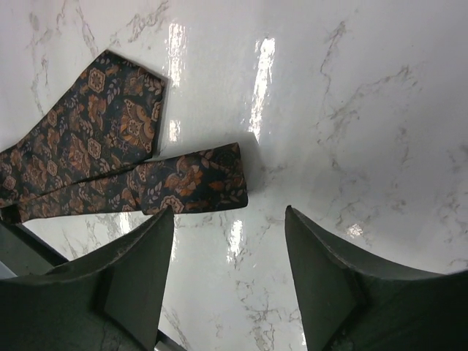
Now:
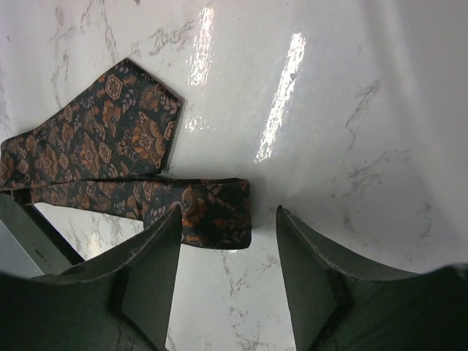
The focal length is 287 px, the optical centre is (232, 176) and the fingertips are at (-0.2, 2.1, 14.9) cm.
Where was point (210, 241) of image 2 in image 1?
[209, 204]
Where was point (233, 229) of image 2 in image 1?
[230, 190]
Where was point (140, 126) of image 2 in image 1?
[127, 113]
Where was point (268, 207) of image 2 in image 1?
[259, 167]
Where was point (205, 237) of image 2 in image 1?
[203, 201]
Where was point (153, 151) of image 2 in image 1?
[142, 135]
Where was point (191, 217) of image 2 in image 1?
[188, 185]
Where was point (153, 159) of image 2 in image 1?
[143, 143]
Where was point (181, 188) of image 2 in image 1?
[175, 159]
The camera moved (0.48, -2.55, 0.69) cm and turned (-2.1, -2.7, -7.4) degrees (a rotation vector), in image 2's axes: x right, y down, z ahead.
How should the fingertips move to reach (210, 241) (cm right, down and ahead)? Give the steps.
Same point in image 1: (209, 204)
Lens distortion: small
Without the rotation = (209, 204) rotated by (2.1, 2.7, 7.4) degrees = (220, 191)
Shift in y = 191 - 241 = -50 px
Pixels from centre = 191 - 176 = 15 px
Depth = (focal length · move down - pixels from centre · move ahead) / shift = (287 · (-2.55) - 15 · 0.69) / (-50) = (-731.85 - 10.35) / (-50) = -742.2 / (-50) = 14.8 cm
Right of the camera = (x - centre x) · depth / focal length = (210 - 232) · 14.8 / 287 = -1.1 cm
Down from the camera = (y - centre y) · depth / focal length = (241 - 176) · 14.8 / 287 = 3.4 cm
Offset = (right, down, depth) - fingertips = (-1.1, 3.4, 14.8) - (-0.2, 2.1, 14.9) = (-0.9, 1.3, -0.1) cm
Would closing now pinch that exact spot? yes
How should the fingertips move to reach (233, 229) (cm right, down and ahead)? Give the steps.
Same point in image 1: (230, 190)
Lens distortion: small
Without the rotation = (230, 190) rotated by (2.1, 2.7, 7.4) degrees = (242, 180)
Shift in y = 180 - 229 = -49 px
Pixels from centre = 180 - 176 = 4 px
Depth = (focal length · move down - pixels from centre · move ahead) / shift = (287 · (-2.55) - 4 · 0.69) / (-49) = (-731.85 - 2.76) / (-49) = -734.61 / (-49) = 15.0 cm
Right of the camera = (x - centre x) · depth / focal length = (233 - 232) · 15.0 / 287 = 0.1 cm
Down from the camera = (y - centre y) · depth / focal length = (229 - 176) · 15.0 / 287 = 2.8 cm
Offset = (right, down, depth) - fingertips = (0.1, 2.8, 15.0) - (-0.2, 2.1, 14.9) = (0.3, 0.7, 0.1) cm
Would closing now pinch that exact spot? yes
